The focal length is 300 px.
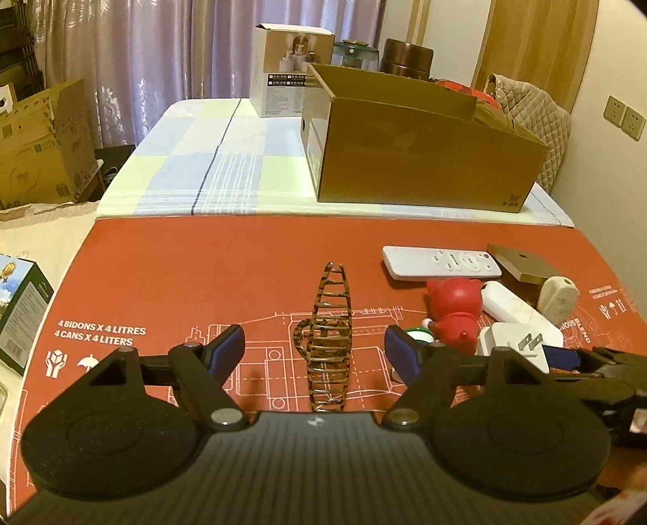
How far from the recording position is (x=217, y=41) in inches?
42.17

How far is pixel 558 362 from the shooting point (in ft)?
0.592

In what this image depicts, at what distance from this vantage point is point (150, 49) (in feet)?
3.339

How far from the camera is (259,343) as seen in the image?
0.693ft

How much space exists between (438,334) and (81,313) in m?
0.296

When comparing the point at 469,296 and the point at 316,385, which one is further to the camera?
the point at 469,296

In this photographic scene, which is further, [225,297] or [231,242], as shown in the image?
[231,242]

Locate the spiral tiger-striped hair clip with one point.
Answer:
(329, 339)

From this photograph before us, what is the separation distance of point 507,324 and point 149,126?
1668mm

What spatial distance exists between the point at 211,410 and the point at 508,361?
0.089 meters

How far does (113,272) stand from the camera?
0.237m

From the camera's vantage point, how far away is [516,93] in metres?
0.599

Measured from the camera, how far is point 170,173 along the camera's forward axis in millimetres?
359

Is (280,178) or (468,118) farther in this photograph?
(468,118)

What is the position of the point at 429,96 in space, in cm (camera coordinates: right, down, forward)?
(20.2, -28.4, 45.3)

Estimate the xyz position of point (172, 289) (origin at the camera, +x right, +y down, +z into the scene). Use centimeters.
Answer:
(-12.0, 2.8, 23.4)

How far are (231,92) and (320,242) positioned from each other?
1.301 metres

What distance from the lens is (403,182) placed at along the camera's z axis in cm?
33.8
